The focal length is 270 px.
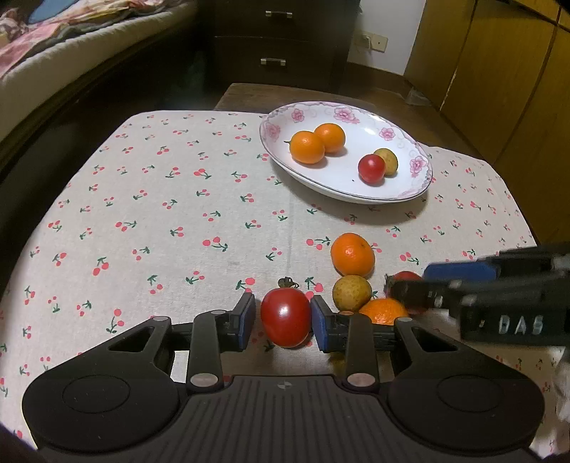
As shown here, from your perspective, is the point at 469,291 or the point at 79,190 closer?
the point at 469,291

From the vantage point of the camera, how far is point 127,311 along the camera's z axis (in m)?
0.153

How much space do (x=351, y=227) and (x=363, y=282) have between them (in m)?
0.072

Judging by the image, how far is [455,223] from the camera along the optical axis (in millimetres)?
247

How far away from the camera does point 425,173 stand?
0.794 ft

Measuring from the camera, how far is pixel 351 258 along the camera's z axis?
18.0cm

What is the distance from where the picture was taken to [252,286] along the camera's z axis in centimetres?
18.1

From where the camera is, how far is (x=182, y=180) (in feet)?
0.780

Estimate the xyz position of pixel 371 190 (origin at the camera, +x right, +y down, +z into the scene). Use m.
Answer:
(0.087, -0.049, 0.251)

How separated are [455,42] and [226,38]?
92.6 centimetres

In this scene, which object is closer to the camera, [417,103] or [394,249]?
[394,249]

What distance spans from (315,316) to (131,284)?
0.428 feet

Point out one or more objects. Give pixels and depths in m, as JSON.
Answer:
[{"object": "cherry-print tablecloth", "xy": [178, 221], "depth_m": 0.206}, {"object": "dark dresser", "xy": [278, 43], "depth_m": 0.778}, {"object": "red tomato", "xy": [286, 317], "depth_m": 0.135}, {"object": "white flowered plate", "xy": [410, 164], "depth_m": 0.270}, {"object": "yellow-brown fruit", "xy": [352, 293], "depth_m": 0.163}]

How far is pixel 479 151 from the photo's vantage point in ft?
2.356

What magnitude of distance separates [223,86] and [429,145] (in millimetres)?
855

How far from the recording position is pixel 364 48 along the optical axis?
1.077m

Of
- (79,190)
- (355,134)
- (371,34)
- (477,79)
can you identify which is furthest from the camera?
(371,34)

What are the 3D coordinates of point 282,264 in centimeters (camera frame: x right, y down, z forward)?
(-0.1, 1.8, 19.4)
